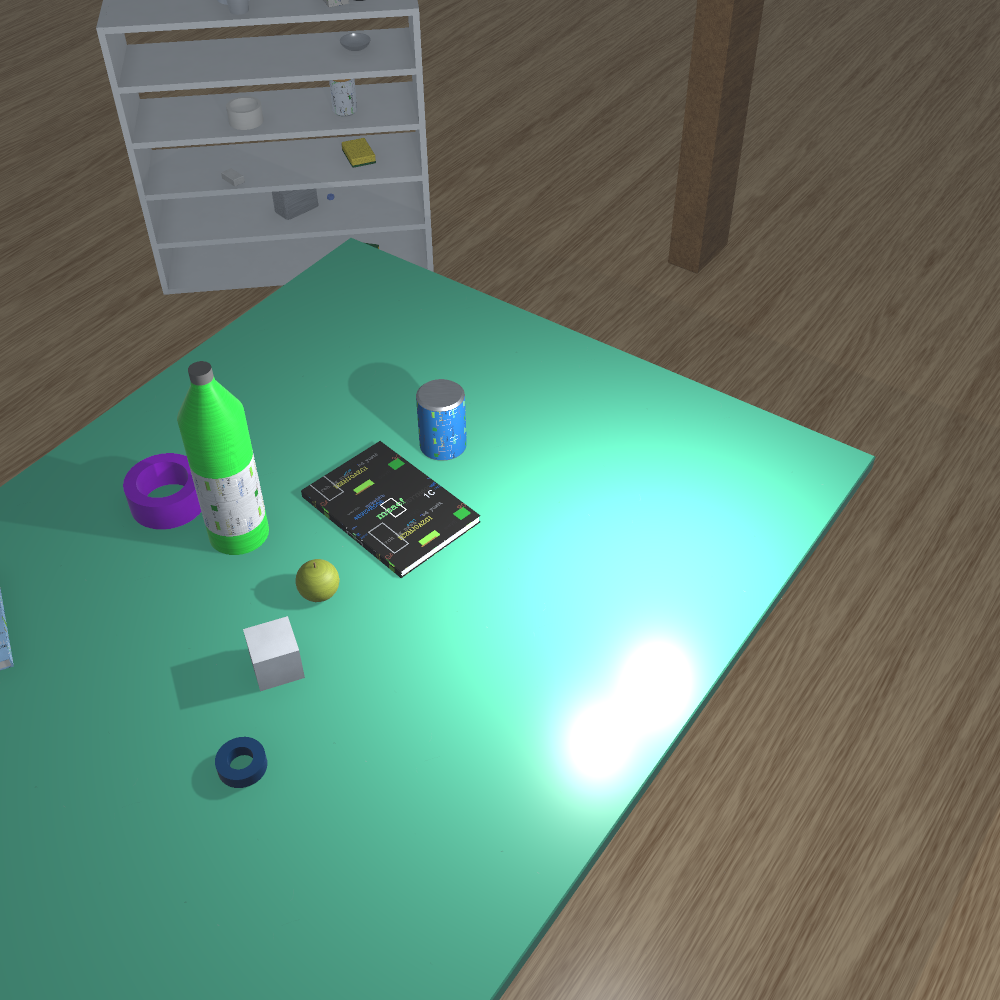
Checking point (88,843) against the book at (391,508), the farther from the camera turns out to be the book at (391,508).
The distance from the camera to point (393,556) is 1.70 m.
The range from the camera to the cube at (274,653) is 1.53 m.
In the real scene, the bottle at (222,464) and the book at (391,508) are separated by 0.28 m, point to point.
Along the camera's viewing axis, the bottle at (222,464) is 1.60 m out.
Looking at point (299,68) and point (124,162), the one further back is point (124,162).
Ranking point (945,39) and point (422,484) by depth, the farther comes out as point (945,39).
